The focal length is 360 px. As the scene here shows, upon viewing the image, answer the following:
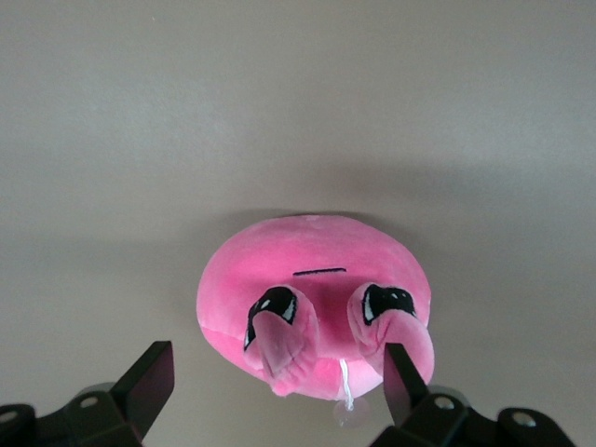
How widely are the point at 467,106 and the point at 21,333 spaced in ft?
1.628

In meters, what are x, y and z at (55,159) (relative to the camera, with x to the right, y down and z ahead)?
(-0.229, -0.063, 0.333)

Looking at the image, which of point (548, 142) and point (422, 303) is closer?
point (422, 303)

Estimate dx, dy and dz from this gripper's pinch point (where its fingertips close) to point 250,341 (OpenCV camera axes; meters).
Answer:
(-0.017, -0.002, 0.028)

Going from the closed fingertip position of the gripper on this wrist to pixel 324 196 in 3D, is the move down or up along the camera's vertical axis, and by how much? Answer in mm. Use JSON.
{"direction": "up", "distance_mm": 92}

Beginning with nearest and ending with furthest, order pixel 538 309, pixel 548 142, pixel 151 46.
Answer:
1. pixel 151 46
2. pixel 548 142
3. pixel 538 309

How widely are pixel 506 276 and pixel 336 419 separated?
239 mm

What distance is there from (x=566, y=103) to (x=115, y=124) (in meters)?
0.418

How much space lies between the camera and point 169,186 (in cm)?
34.1

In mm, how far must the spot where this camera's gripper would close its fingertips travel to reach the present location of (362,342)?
51

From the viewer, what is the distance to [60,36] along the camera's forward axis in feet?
1.024

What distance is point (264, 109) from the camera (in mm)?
329

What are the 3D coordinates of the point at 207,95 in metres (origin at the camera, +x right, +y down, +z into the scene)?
(-0.085, -0.119, 0.325)

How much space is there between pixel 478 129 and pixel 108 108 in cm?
34.2

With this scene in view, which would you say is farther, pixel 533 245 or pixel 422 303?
pixel 533 245

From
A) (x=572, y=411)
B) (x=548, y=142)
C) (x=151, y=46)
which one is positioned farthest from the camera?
(x=572, y=411)

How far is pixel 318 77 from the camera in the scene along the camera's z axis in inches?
12.77

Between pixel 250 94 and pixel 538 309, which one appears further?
pixel 538 309

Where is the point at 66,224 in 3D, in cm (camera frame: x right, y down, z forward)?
(-22.7, -0.3, 34.6)

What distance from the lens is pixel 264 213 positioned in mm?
349

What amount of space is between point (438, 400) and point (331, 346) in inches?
4.51

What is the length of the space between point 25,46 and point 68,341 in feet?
0.927

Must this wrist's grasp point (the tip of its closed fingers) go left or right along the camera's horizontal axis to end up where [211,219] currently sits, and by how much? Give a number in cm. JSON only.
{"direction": "left", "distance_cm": 7.6}

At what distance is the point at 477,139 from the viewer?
33.9 cm

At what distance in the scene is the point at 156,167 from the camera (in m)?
0.337

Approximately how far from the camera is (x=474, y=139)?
339mm

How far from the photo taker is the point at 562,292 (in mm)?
374
